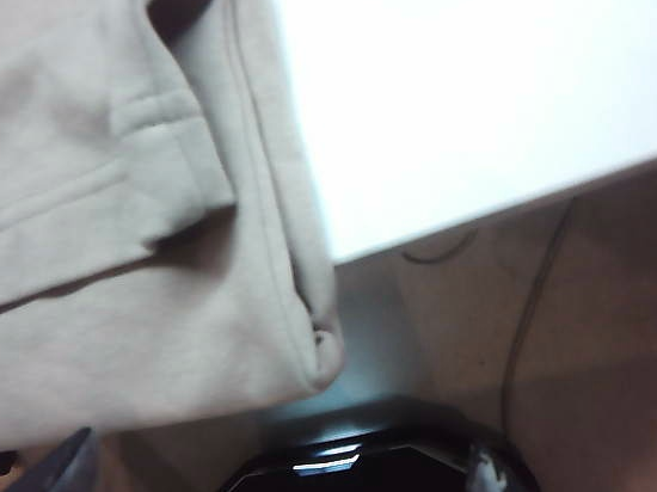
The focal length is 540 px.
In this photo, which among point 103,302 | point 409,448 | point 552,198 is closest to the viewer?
point 552,198

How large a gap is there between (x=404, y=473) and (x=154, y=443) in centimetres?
51.7

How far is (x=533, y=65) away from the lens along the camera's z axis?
114 mm

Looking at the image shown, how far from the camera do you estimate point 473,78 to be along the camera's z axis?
0.118 meters

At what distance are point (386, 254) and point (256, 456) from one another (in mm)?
880

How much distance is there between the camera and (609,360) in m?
0.786

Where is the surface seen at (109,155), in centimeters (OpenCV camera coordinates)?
(-6.0, -2.5, 15.0)

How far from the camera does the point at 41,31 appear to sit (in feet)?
0.524

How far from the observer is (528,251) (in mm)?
829

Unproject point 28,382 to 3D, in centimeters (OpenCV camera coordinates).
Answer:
(-8.2, 3.7, 15.0)

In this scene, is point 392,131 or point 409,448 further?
point 409,448

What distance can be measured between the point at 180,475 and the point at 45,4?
3.303 feet

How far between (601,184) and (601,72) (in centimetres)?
2.3

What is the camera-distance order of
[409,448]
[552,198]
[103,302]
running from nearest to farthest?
[552,198] < [103,302] < [409,448]

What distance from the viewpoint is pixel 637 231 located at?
0.779 metres

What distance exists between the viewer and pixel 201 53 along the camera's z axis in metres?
0.128

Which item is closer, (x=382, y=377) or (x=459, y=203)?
(x=459, y=203)

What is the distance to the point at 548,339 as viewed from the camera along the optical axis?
0.814m

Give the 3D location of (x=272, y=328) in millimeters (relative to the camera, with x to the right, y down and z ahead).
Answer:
(-12, 17, 114)

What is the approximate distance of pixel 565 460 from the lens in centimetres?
80.1

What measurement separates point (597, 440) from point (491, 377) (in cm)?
16.5

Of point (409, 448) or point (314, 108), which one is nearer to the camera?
point (314, 108)

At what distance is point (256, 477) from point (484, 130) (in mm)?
828
